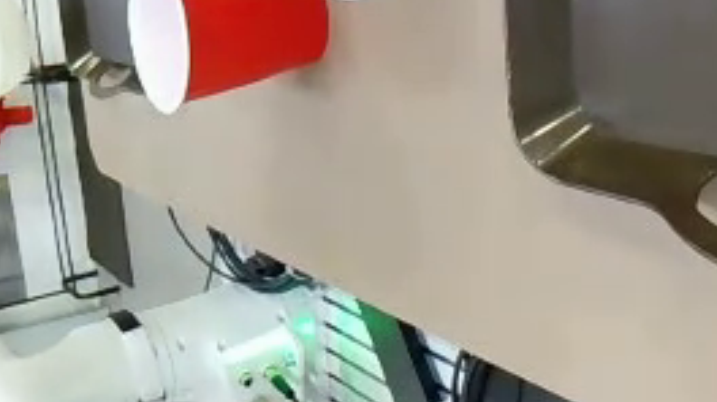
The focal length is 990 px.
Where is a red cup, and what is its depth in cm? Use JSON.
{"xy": [215, 31], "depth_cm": 57.1}
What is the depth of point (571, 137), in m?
0.435
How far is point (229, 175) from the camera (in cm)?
81.7
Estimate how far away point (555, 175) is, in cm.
42.5
